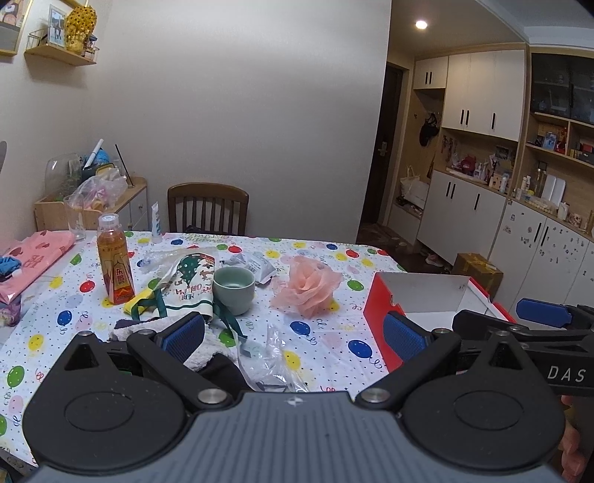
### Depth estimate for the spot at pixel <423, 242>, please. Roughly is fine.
273 cm

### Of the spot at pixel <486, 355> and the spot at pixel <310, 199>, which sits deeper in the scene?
the spot at pixel <310, 199>

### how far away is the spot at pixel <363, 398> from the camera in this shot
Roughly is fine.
6 cm

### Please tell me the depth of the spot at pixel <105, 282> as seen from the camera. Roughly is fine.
47 cm

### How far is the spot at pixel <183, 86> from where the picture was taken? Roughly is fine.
116 cm

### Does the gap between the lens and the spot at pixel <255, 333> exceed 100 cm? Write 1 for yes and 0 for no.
0

